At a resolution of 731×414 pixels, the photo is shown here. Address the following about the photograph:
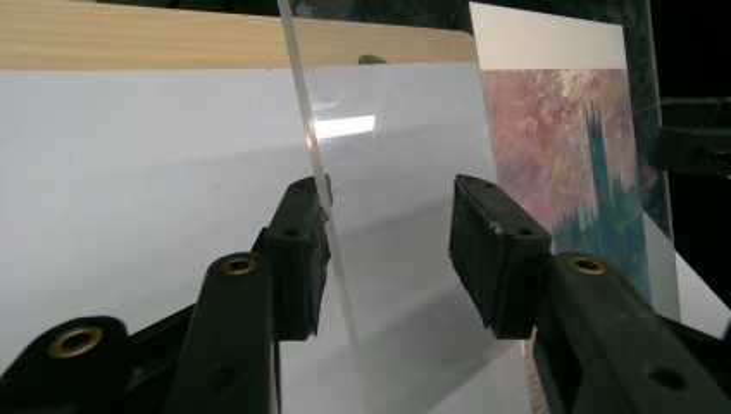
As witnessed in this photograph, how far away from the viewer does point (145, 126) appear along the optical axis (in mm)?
245

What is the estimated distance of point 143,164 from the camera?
0.231 m

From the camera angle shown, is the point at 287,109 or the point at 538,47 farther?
the point at 287,109

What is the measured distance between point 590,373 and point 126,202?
23.6 centimetres

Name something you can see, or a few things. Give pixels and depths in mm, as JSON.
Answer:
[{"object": "wooden strip", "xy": [137, 33], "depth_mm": 311}]

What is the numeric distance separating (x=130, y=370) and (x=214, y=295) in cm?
1.7

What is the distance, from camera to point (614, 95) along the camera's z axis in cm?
19.2

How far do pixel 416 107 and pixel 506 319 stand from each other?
67 millimetres

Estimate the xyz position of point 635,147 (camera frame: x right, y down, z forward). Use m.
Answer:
(0.146, -0.032, 0.201)

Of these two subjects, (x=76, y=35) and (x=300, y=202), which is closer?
(x=300, y=202)

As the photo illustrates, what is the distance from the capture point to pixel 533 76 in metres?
0.159

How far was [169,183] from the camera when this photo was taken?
0.232 metres

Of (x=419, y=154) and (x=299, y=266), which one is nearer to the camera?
(x=299, y=266)

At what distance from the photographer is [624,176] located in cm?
19.4

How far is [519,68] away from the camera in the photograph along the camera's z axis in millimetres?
153

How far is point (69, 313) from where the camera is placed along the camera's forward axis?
178mm

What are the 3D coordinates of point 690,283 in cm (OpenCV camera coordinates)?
(37.3, 8.8, 42.6)
